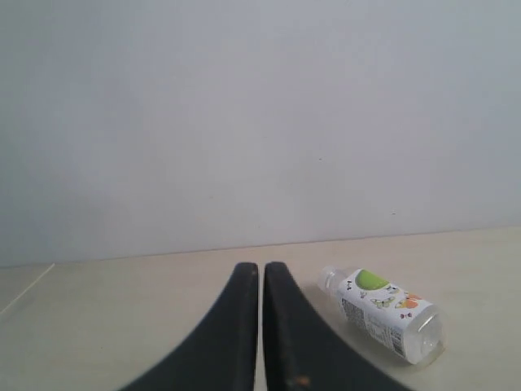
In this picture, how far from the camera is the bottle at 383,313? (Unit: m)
Maybe 0.474 m.
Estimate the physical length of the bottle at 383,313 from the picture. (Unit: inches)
Estimated 6.9 in.
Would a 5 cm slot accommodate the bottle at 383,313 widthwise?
No
